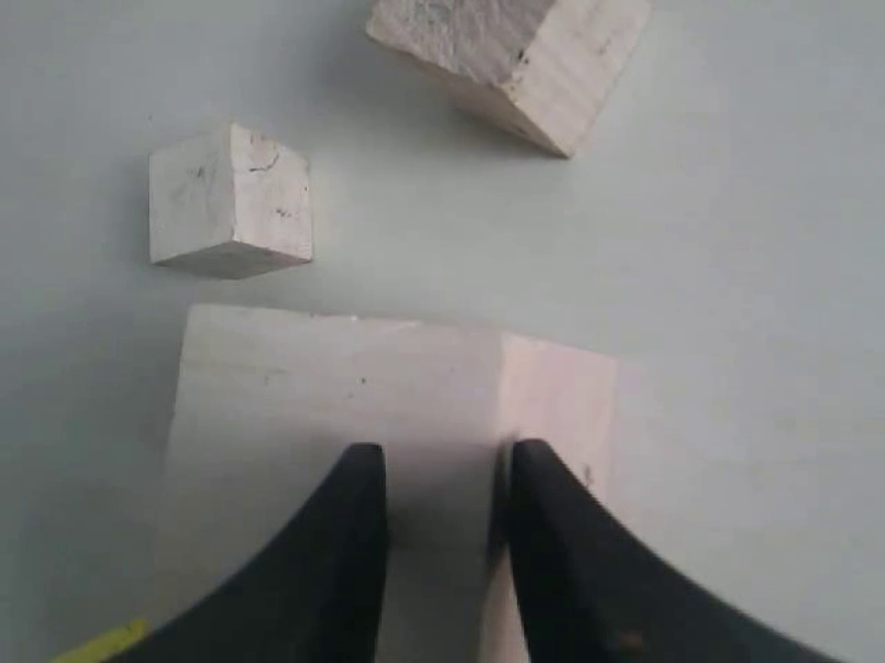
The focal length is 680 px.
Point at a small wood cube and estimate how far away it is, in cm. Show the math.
Position in the image: (228, 189)
Endpoints: (150, 201), (309, 201)
Apparent size = 309 - 150 = 159 px
Physical size ≈ 5.2 cm
Distance = focal length * physical size / apparent size = 680 * 5.2 / 159 = 22.2 cm
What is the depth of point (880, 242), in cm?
16.3
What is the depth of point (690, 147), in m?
0.187
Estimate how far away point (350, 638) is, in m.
0.084
